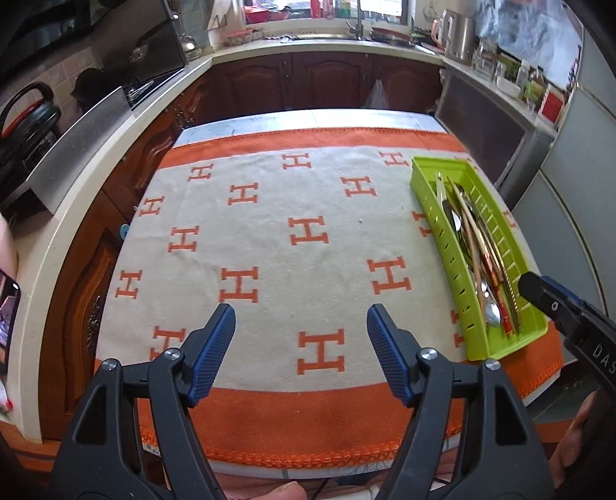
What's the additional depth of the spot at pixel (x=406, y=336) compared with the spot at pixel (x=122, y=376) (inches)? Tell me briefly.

It's 1.1 inches farther away.

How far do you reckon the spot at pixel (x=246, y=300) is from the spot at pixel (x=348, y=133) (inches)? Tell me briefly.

Approximately 14.7 inches.

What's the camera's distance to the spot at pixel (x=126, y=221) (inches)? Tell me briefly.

About 16.5 inches.

